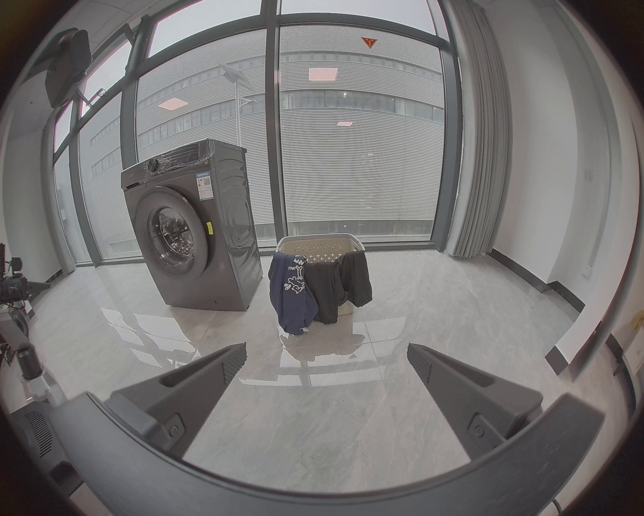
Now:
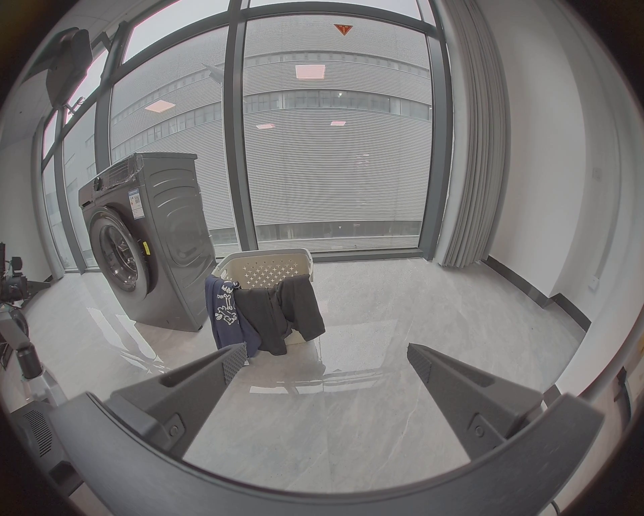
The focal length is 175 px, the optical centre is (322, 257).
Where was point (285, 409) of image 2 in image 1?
[344, 366]
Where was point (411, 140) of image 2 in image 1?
[425, 145]
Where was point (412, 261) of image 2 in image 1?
[426, 252]
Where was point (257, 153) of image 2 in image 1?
[291, 151]
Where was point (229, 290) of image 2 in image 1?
[301, 262]
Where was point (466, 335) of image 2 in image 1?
[477, 308]
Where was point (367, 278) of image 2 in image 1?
[390, 265]
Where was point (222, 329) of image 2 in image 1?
[289, 298]
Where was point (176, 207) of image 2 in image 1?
[234, 193]
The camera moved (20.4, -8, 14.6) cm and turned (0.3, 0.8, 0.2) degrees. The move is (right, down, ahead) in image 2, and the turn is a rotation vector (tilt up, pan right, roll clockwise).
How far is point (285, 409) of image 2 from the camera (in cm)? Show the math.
Same point in image 1: (344, 366)
Lens distortion: too large to triangulate
Estimated depth ≈ 46.5 cm
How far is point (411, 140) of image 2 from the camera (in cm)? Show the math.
Same point in image 1: (425, 145)
Lens distortion: too large to triangulate
Estimated depth ≈ 109.7 cm
